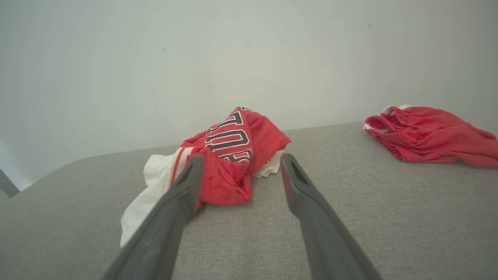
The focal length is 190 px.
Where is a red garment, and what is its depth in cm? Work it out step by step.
Position in the image: (239, 143)
Edge pixels: (213, 125), (250, 183)
Size in pixels = √((250 − 213)² + (183 − 125)²) = 69 px
True size ≈ 10.5 cm
Depth = focal length × true size / size in pixels = 190 × 10.5 / 69 = 28.9 cm
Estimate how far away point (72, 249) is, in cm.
24.6
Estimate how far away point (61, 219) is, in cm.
30.2
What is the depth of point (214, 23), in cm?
52.4
